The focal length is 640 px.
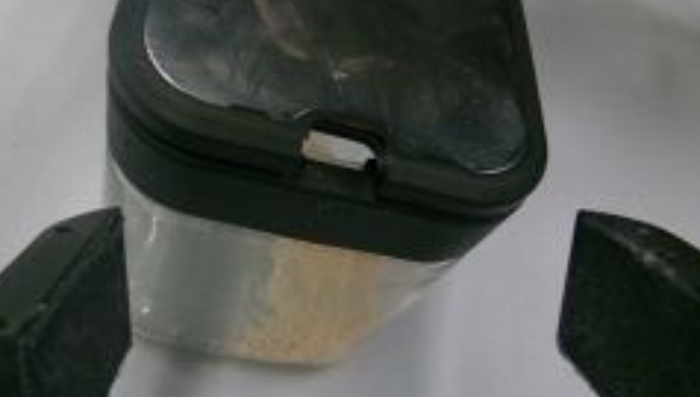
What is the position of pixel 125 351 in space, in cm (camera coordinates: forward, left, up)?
(9.3, 3.4, -2.3)

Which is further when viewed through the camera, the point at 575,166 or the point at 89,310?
the point at 575,166

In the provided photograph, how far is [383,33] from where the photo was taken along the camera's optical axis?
0.380 ft

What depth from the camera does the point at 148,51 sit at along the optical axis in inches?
3.86

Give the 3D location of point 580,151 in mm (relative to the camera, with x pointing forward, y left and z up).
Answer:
(253, -86, 17)

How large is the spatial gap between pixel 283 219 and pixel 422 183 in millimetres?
23

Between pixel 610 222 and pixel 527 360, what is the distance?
0.108 meters

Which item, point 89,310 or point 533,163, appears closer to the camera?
point 89,310

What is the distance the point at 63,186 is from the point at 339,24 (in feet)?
0.328

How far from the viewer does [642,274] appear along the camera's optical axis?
8.9 cm

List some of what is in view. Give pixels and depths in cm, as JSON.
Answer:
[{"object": "jar", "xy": [322, 122], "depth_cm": 10.1}]

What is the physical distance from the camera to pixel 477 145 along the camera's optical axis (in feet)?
0.359

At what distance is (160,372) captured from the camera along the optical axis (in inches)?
6.04

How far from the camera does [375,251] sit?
113mm

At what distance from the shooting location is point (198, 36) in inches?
4.01

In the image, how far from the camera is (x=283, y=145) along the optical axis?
0.096 meters

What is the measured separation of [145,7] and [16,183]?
3.54 inches
